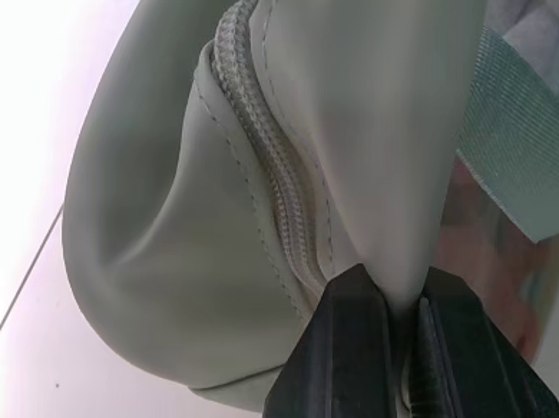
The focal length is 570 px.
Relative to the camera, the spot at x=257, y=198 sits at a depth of eleven centimetres.
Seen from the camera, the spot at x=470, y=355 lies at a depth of seven centimetres.
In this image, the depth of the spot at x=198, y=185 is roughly eleven centimetres.
